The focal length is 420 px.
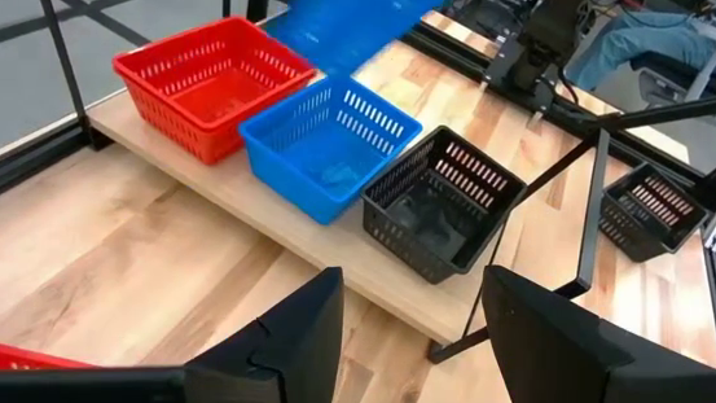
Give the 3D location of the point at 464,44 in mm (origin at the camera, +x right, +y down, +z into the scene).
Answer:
(199, -292, 780)

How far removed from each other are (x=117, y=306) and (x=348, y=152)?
0.857 feet

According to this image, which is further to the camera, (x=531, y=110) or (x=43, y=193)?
(x=531, y=110)

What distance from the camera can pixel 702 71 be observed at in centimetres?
170.4

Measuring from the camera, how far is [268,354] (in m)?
0.062

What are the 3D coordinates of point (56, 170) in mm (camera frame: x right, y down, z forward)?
(-285, -29, 405)

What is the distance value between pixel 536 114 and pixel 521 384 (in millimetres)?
702

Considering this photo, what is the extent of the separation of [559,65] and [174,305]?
656 millimetres

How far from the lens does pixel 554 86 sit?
2.437ft

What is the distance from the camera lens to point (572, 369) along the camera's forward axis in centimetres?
6.4

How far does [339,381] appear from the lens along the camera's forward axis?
13.66 inches

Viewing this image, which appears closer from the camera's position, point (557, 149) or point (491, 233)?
point (491, 233)

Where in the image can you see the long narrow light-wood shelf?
(227,188)

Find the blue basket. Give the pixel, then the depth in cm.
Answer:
(329,144), 46.3 cm

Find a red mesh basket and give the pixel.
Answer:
(210, 82)

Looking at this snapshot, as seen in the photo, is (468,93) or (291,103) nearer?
(291,103)

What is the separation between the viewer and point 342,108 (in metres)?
0.464

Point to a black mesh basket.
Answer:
(442, 198)

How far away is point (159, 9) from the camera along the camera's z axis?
2.079m

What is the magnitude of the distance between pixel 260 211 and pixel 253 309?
0.281ft

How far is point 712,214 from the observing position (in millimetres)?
651
